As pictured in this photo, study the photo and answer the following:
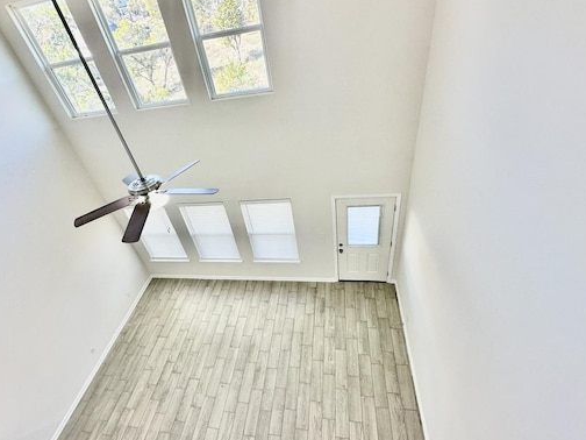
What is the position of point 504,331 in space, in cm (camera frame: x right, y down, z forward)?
(107, 57, 162)

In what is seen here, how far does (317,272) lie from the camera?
16.4 ft

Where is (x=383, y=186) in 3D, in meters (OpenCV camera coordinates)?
(1.14, -0.44, 3.92)

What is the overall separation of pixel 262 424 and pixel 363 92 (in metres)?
3.89

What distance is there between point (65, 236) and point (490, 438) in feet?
15.5

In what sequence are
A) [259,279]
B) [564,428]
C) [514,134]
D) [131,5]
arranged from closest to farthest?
1. [564,428]
2. [514,134]
3. [131,5]
4. [259,279]

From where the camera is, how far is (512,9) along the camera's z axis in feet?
4.91

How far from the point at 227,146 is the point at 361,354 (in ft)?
10.7

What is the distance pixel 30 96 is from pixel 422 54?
455 centimetres

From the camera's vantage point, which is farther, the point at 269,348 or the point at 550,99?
the point at 269,348

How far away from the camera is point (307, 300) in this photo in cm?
479

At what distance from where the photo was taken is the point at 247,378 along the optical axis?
3.84m

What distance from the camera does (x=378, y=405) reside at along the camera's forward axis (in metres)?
3.50

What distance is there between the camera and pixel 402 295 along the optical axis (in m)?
4.31

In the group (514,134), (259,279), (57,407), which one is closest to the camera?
(514,134)

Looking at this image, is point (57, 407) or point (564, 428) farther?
point (57, 407)

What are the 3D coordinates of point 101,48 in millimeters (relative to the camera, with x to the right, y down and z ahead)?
(-2180, -1950, 3099)

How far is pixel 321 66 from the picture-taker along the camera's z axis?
10.1 ft

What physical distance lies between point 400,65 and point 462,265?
6.74 feet

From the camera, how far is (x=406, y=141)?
3.51 metres

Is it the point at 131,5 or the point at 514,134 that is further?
the point at 131,5

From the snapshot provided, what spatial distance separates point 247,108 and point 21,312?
11.5 feet

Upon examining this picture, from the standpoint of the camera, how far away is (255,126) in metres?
3.51
